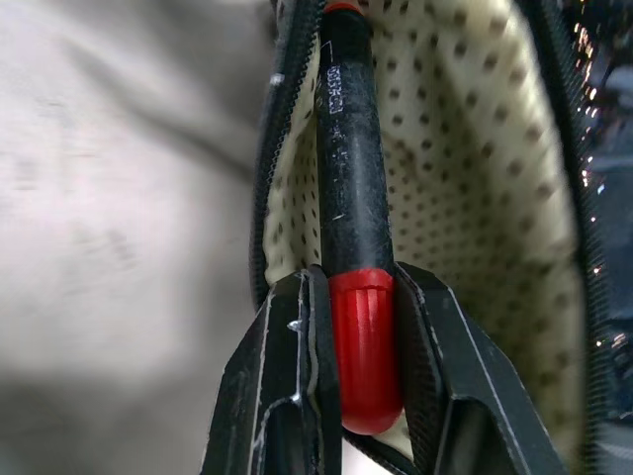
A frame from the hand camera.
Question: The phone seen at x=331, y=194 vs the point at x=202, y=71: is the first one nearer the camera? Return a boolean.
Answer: I don't see a phone.

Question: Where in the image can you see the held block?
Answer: This photo doesn't show any held block.

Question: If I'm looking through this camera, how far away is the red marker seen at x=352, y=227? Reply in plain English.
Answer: I'd estimate 0.092 m.

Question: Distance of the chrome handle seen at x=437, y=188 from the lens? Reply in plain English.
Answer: I can't see the chrome handle here.

